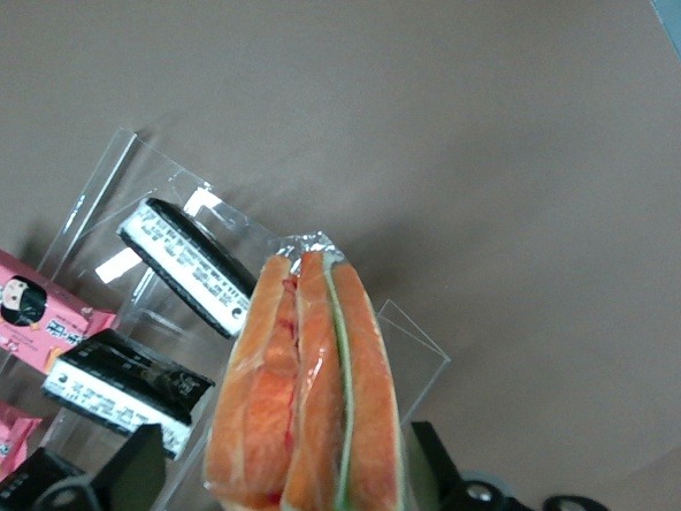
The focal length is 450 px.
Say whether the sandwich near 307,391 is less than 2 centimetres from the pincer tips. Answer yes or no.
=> no
